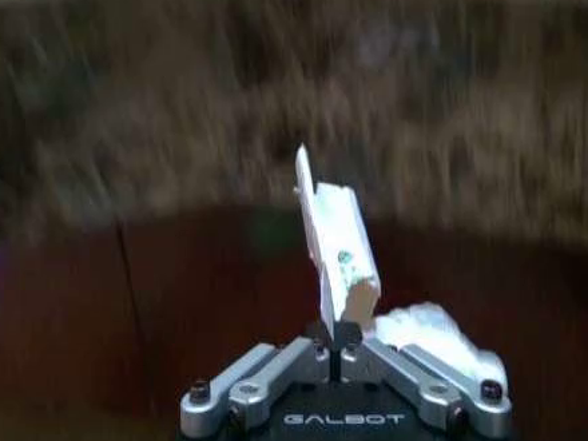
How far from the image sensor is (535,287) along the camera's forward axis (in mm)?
437

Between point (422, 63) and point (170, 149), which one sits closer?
point (422, 63)

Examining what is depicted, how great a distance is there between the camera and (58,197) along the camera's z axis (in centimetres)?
41.1

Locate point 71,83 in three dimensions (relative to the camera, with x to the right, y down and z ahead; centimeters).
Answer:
(-18.2, -8.4, 35.6)

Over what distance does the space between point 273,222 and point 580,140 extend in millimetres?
291

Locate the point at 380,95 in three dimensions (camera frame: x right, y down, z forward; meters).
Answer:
(0.073, -0.079, 0.363)

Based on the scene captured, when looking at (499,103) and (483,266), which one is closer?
(499,103)

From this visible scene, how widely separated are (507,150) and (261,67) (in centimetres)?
21.6

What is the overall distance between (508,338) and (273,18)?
357mm

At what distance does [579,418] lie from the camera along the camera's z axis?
51.0cm

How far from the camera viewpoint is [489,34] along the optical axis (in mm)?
307

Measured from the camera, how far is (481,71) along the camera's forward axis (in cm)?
32.7

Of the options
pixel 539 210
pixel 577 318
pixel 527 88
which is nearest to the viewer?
pixel 527 88

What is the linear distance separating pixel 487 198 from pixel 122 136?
0.332 meters

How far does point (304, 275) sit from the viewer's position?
19.79 inches

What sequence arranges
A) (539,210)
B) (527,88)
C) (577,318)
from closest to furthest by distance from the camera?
(527,88)
(539,210)
(577,318)

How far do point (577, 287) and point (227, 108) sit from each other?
36.9 cm

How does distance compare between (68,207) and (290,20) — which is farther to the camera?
(68,207)

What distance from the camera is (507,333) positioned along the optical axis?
18.50 inches

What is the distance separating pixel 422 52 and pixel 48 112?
12.21 inches

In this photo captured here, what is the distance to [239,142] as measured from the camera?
0.411 meters

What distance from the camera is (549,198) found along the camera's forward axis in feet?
1.234

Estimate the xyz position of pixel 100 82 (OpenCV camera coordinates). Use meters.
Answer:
(-0.160, -0.086, 0.361)
